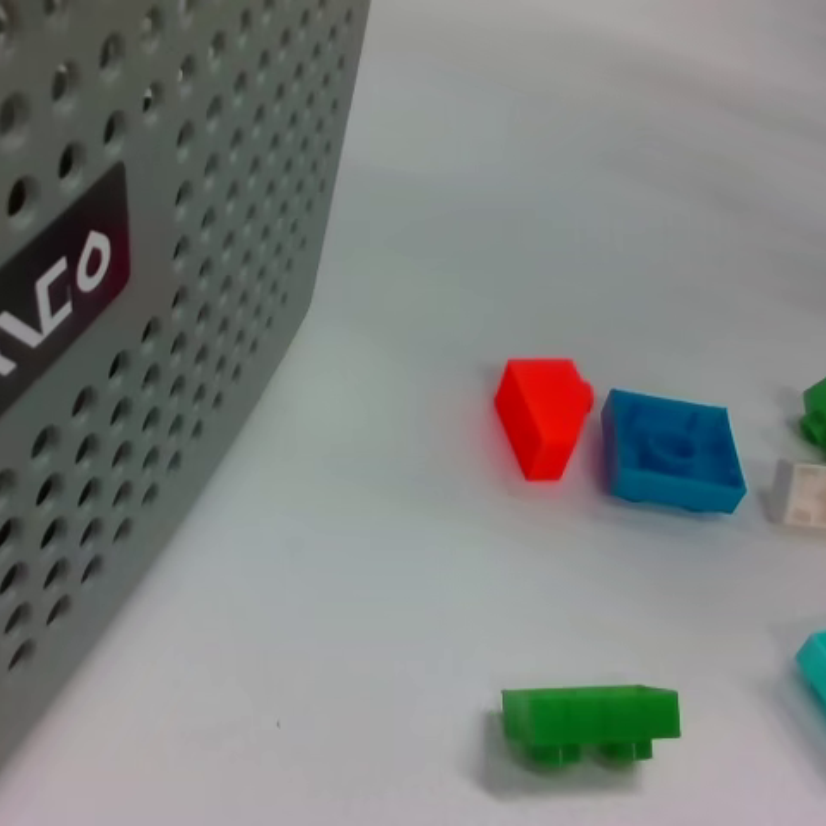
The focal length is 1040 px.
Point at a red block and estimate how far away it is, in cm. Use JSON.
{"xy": [542, 403], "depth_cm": 27.6}
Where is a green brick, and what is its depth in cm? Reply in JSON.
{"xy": [553, 723], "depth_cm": 20.8}
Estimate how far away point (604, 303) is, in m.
0.34
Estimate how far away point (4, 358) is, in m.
0.13
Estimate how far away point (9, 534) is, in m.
0.15
